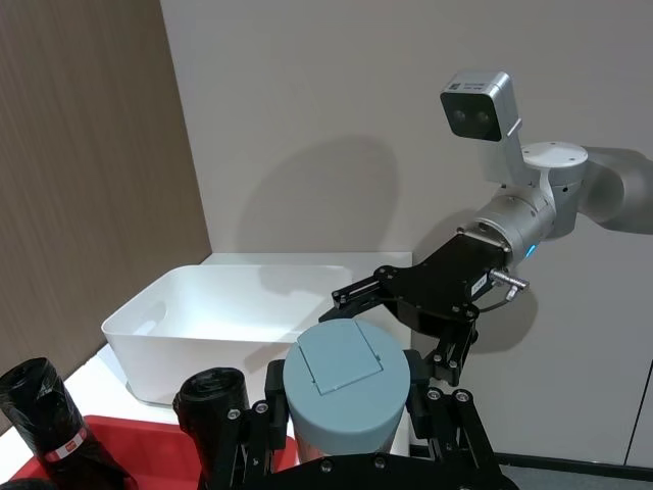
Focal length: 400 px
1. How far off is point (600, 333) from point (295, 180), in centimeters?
Around 81.3 cm.
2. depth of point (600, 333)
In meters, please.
Maybe 0.956 m.
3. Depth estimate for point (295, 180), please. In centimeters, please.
Roughly 90.8 cm.
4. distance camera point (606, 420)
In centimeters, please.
Approximately 104.7 cm.
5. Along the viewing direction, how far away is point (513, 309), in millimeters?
I'd say 967 mm.
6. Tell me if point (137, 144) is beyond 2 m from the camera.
No
